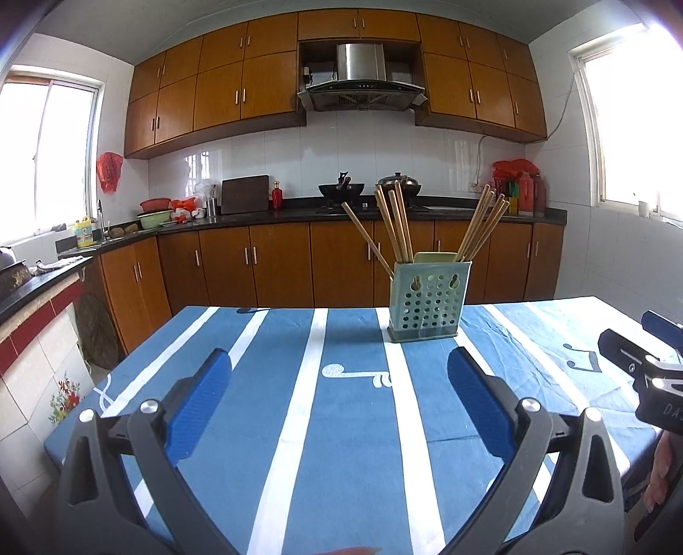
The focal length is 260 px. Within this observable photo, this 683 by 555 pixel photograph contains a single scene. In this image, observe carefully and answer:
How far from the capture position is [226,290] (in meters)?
1.639

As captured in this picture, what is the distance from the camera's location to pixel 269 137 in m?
1.861

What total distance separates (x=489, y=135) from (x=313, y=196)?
163.5 cm

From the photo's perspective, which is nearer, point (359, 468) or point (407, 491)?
point (407, 491)

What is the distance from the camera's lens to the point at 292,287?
1.627 m

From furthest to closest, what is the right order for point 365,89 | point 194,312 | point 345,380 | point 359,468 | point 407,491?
point 365,89 > point 194,312 > point 345,380 > point 359,468 > point 407,491

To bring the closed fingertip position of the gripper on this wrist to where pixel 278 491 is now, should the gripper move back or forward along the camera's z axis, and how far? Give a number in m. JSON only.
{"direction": "forward", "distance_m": 0.047}

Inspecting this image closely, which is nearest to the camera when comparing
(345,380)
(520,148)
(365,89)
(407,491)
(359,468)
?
(407,491)

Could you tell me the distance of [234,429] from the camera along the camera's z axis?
0.814 ft

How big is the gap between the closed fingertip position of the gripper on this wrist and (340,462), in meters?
0.170

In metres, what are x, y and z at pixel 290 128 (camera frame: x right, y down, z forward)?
(-0.402, -1.204, 1.839)

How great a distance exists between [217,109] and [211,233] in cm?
93.6

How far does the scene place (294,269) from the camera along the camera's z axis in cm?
158.8

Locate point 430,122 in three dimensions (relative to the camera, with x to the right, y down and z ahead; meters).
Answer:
(0.696, -1.201, 1.674)

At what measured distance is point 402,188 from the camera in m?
1.593

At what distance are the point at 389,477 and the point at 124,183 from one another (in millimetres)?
2615

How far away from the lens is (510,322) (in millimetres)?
465

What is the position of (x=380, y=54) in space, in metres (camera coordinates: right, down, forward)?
(0.287, -1.617, 1.366)

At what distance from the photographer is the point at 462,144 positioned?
1.831m

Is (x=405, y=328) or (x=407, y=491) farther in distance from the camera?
(x=405, y=328)

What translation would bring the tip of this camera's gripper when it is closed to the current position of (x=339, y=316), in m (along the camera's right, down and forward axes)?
(-0.002, 0.043, 0.407)

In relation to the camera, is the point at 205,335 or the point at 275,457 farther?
the point at 205,335

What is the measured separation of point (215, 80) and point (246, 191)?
3.191 feet

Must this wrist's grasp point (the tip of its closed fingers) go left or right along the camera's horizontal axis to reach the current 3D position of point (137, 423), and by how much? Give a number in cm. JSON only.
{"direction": "left", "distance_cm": 6.2}

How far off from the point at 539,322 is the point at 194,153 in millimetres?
2568

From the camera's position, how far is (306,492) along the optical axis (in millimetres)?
178

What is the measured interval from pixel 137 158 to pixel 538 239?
134.17 inches
